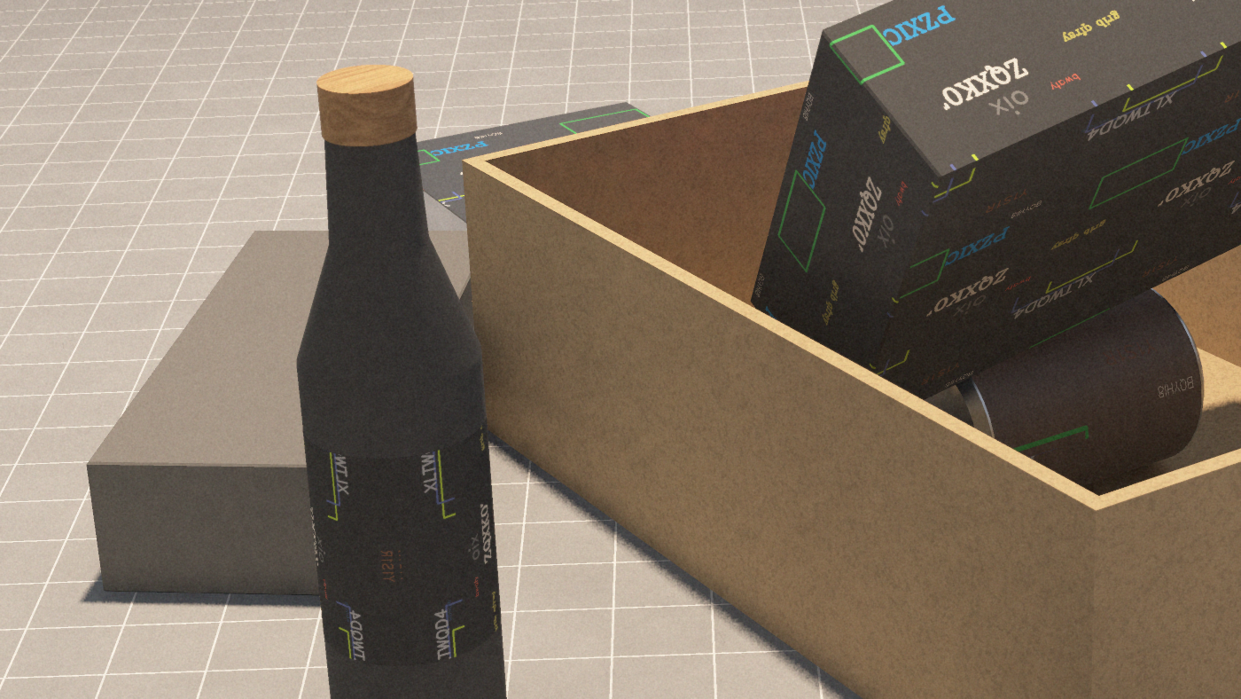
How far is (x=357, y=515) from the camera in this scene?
855 millimetres

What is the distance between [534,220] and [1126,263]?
0.759 feet

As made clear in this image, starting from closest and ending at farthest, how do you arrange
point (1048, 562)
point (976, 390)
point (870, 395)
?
1. point (1048, 562)
2. point (870, 395)
3. point (976, 390)

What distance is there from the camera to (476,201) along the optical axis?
1.096m

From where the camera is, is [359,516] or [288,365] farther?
[288,365]

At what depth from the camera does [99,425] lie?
1164 millimetres

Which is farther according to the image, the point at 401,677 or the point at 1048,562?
the point at 401,677

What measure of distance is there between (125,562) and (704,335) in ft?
0.790

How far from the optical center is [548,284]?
1.056 metres

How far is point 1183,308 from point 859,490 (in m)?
0.343

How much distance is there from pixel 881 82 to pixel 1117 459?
0.773 feet

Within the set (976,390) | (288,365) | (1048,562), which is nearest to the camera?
(1048,562)

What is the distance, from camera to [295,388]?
1052mm

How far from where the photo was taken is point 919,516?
33.88 inches

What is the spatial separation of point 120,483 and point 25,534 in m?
0.089

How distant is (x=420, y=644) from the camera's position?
2.860 ft

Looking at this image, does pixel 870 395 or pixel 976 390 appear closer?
pixel 870 395

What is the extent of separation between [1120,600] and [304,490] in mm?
331

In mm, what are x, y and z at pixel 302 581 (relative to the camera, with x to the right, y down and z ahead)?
(-120, 87, 1005)

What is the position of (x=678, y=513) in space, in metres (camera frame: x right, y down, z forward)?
(0.022, 0.062, 1.006)

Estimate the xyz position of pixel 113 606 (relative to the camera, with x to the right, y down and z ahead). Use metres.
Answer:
(-0.192, 0.097, 1.008)

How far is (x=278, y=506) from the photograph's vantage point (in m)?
0.994

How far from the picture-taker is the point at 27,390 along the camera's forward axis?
1203 mm
